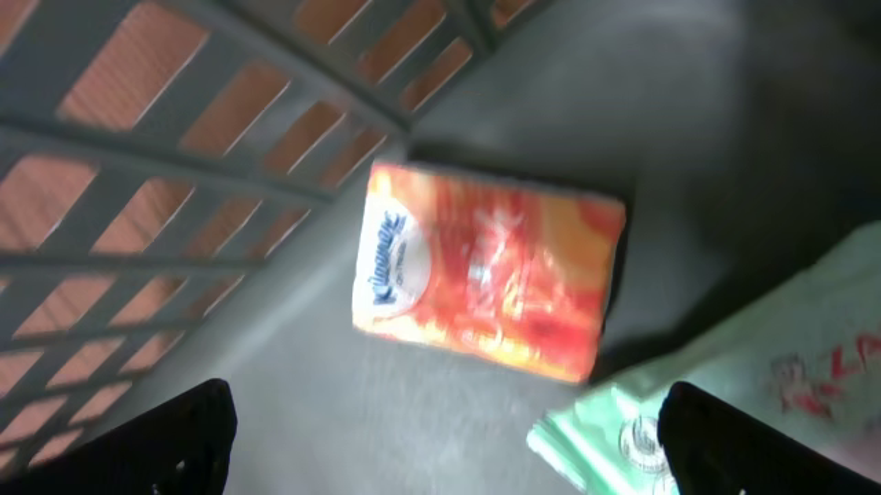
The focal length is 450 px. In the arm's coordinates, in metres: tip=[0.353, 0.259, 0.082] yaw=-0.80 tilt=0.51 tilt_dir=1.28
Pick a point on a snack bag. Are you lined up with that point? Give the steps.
Snack bag: at (487, 255)
Going straight down, the gripper lands at: (474, 361)
Error right in the image: about 0.004 m
Error up in the image: about 0.032 m
Image right, in the arm's axes = (cos(yaw), sin(yaw)) = (cos(-0.80), sin(-0.80)) = (0.697, -0.717)
Image up, in the arm's axes = (-sin(yaw), cos(yaw)) = (0.717, 0.697)
Move = error right * image right + error up * image up = 0.004 * (0.697, -0.717) + 0.032 * (0.717, 0.697) = (0.026, 0.019) m
New position = tip + move = (0.353, 0.259) + (0.026, 0.019) = (0.379, 0.278) m
Distance to move = sqrt(0.026^2 + 0.019^2) = 0.032 m
Lined up (within 0.02 m)? 0.032 >= 0.02, so no
